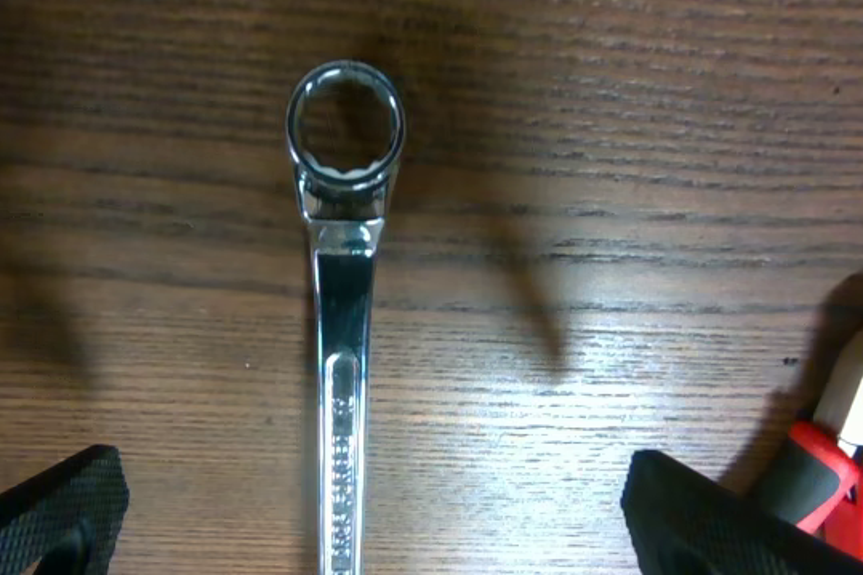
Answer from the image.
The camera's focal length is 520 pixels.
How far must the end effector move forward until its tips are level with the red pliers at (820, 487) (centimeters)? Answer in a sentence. Along the tool axis, the red pliers at (820, 487) sits beyond the tool tip by 1.1 centimeters.
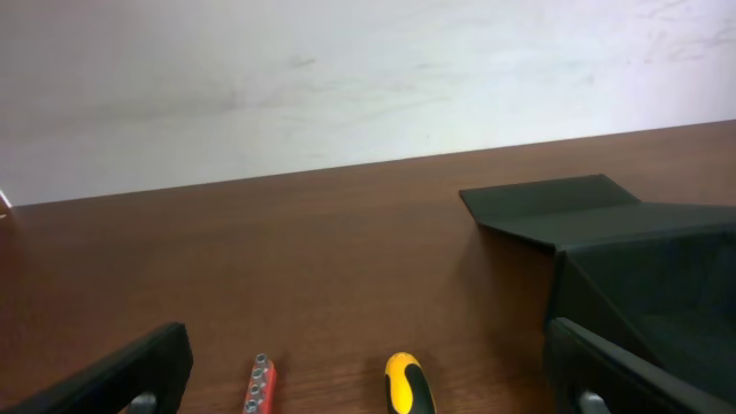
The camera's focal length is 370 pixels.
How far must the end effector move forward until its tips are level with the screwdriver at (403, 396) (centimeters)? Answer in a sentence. Along the tool axis, the screwdriver at (403, 396) sits beyond the tool tip by 8.7 centimeters.
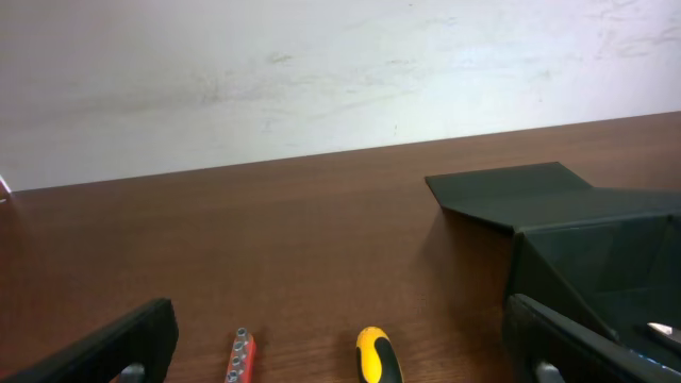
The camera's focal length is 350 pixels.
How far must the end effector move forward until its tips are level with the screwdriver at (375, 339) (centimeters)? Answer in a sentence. Along the tool axis, the screwdriver at (375, 339) sits beyond the tool tip by 10.8 centimeters.
